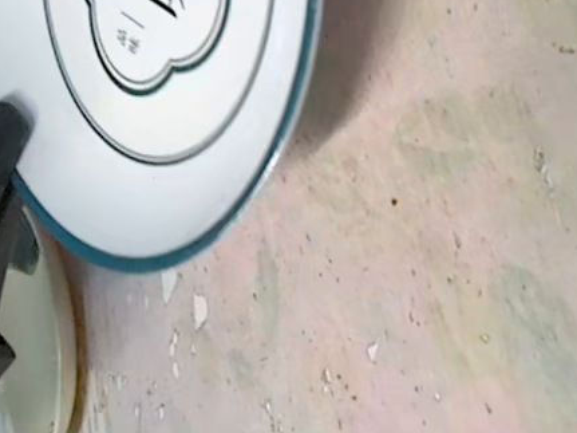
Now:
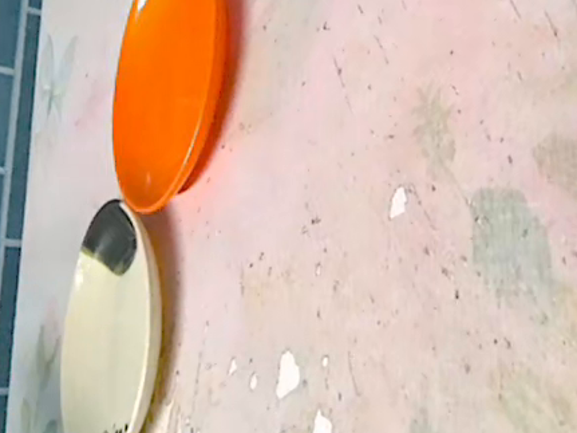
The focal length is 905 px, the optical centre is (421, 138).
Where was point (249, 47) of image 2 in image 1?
hidden
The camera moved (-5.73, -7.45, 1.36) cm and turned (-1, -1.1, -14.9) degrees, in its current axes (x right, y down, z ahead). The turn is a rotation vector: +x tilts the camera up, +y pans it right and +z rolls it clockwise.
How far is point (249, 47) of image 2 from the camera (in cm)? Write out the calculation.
In image 1: hidden, so can't triangulate
Depth by eye: about 46.3 cm
